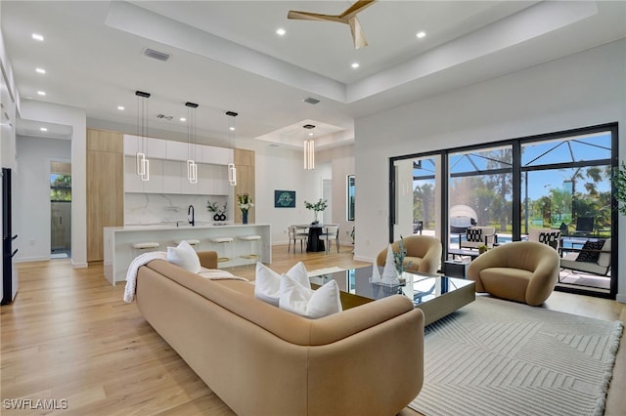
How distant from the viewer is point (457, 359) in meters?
2.49

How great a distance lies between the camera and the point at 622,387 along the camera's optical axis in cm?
213

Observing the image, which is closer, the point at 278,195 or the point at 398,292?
the point at 398,292

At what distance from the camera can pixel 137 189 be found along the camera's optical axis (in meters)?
7.81

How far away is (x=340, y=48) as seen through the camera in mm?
4852

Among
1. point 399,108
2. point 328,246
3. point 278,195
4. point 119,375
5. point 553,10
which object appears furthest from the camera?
point 278,195

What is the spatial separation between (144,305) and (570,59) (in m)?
6.26

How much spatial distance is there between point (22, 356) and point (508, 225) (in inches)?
247

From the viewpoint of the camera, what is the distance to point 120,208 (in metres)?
7.22

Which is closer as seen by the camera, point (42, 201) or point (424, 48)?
point (424, 48)

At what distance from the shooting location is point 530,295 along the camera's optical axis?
372cm

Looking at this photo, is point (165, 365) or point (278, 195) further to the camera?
point (278, 195)

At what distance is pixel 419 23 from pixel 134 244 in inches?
227

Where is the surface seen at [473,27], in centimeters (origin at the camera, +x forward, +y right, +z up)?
(440, 227, 255)

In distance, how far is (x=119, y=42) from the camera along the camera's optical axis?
158 inches

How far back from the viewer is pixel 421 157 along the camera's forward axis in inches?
251

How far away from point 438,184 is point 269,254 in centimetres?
391

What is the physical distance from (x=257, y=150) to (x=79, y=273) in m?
6.01

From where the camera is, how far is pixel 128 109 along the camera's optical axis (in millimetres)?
6941

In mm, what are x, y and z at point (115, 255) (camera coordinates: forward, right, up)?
(5375, -3399, -818)

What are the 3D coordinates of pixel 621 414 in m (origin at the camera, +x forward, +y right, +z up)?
(1.86, 1.84, -1.23)

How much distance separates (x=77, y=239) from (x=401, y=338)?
24.1 feet

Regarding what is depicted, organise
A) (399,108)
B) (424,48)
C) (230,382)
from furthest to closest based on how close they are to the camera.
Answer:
(399,108), (424,48), (230,382)
